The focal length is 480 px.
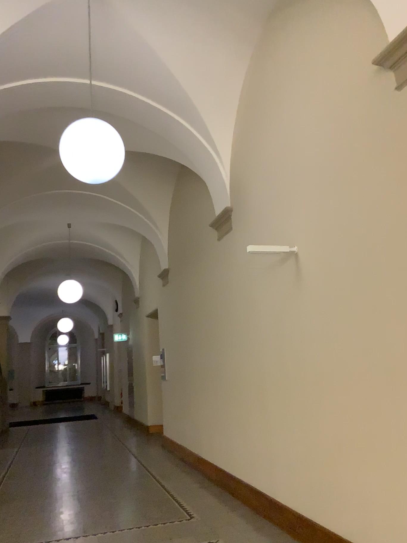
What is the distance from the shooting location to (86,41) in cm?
450

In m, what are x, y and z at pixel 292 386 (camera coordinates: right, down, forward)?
(0.77, 1.00, 4.17)

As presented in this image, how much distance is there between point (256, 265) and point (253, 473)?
2.10 meters

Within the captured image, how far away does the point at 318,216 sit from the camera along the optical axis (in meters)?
3.72

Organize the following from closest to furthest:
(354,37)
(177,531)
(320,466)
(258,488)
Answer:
1. (354,37)
2. (320,466)
3. (177,531)
4. (258,488)

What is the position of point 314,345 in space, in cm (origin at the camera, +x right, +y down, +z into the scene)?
(89, 59, 381)

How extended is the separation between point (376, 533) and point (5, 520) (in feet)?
11.3

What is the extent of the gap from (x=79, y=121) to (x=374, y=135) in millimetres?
2083

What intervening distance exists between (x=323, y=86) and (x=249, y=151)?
4.73 ft

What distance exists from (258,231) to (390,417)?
2.36 metres

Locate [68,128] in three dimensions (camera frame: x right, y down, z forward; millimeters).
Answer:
(-1011, -1067, 3541)

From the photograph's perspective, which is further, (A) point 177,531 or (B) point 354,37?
(A) point 177,531

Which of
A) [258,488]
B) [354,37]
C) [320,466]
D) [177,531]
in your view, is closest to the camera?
[354,37]

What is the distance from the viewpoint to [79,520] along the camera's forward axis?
4562mm

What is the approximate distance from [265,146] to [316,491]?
3.09 m

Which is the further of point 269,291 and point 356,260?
point 269,291

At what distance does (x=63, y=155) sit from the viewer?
11.7 ft

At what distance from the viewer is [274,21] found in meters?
4.46

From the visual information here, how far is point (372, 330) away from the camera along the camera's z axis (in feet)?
10.1

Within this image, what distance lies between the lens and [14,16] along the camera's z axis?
410 centimetres

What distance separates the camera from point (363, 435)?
3179 mm

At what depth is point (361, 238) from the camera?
10.5ft

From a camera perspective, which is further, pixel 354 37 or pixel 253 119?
pixel 253 119
